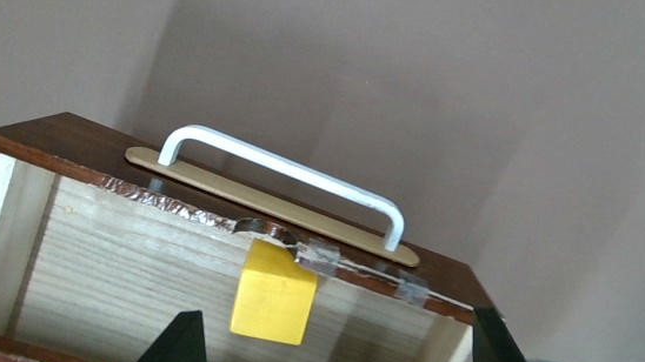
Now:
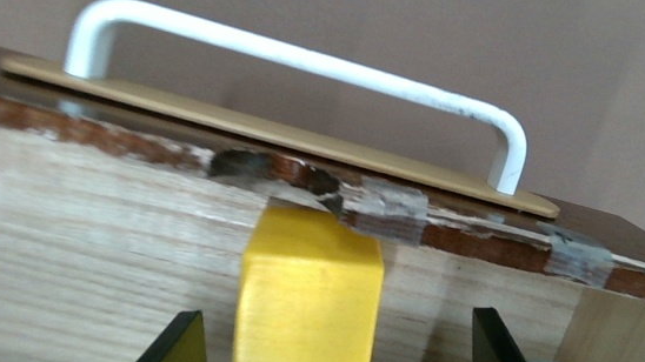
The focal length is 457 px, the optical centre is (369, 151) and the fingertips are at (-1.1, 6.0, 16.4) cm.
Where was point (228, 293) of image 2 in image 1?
[225, 285]
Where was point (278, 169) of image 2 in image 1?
[266, 228]
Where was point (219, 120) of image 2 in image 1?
[238, 197]
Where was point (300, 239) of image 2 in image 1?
[273, 262]
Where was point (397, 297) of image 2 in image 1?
[327, 299]
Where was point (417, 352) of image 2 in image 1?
[335, 333]
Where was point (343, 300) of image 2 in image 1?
[292, 299]
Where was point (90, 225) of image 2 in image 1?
[147, 236]
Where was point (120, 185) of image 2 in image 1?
[169, 216]
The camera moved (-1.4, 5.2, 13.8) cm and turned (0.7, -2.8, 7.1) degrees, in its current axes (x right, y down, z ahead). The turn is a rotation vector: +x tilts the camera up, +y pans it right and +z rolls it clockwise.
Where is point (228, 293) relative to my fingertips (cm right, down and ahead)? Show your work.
Match in image 1: (225, 285)
Lens distortion: small
Without the rotation = (225, 285) rotated by (-0.7, 2.8, -7.1) degrees = (266, 305)
Disparity in x = 266 - 228 = 38 px
Pixels from centre = 266 - 369 = -103 px
Depth = (focal length × move right - pixels from centre × move ahead) / disparity = (457 × (-1.4) - (-103) × 13.8) / 38 = (-639.8 - (-1421.4)) / 38 = 781.6 / 38 = 20.6 cm
Right of the camera = (x - centre x) × depth / focal length = (228 - 369) × 20.6 / 457 = -6.4 cm
Down from the camera = (y - centre y) × depth / focal length = (293 - 151) × 20.6 / 457 = 6.4 cm
Offset = (right, down, depth) - fingertips = (-6.4, 6.4, 20.6) - (-1.1, 6.0, 16.4) = (-5.3, 0.4, 4.2) cm
Between the fingers? no
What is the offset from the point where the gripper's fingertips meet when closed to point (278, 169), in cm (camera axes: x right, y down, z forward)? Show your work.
Match in image 1: (266, 228)
Lens distortion: small
Without the rotation = (266, 228) rotated by (-0.7, 2.8, -7.1) degrees = (300, 244)
Disparity in y = 244 - 169 = 75 px
Pixels from centre = 244 - 151 = 93 px
Depth = (focal length × move down - pixels from centre × move ahead) / disparity = (457 × 5.2 - 93 × 13.8) / 75 = (2376.4 - 1283.4) / 75 = 1093 / 75 = 14.6 cm
Right of the camera = (x - centre x) × depth / focal length = (278 - 369) × 14.6 / 457 = -2.9 cm
Down from the camera = (y - centre y) × depth / focal length = (169 - 151) × 14.6 / 457 = 0.6 cm
Offset = (right, down, depth) - fingertips = (-2.9, 0.6, 14.6) - (-1.1, 6.0, 16.4) = (-1.8, -5.4, -1.8) cm
Between the fingers? no
